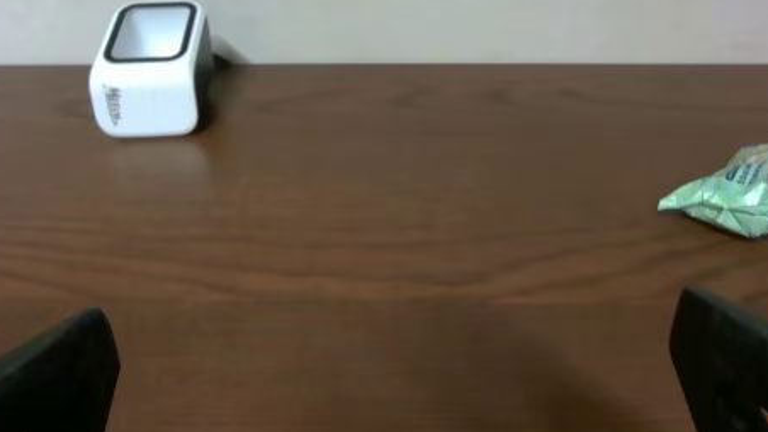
[request] sideways move needed to align with the teal packet @ (743, 199)? Report lengths in cm.
[reply] 22.8 centimeters right
[request] How deep is the teal packet @ (743, 199) relative to the fingertips, in the gripper's pointing direction? Report lengths in cm.
[reply] 23.1 centimeters
